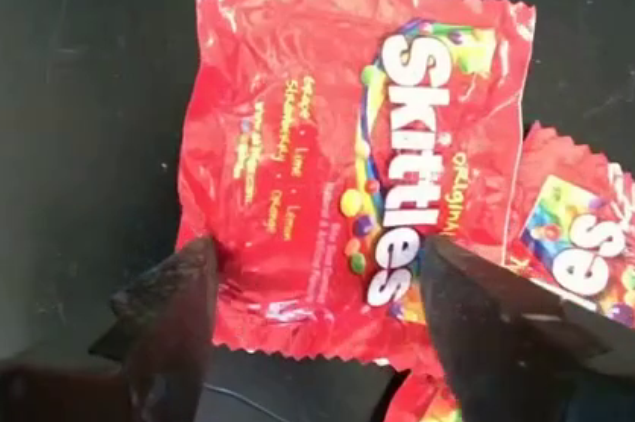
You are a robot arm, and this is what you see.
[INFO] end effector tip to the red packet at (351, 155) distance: 0.027 metres
